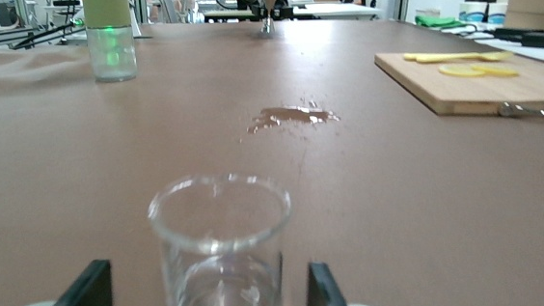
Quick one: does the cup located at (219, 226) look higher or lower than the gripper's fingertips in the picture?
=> higher
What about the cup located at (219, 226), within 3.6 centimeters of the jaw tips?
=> no
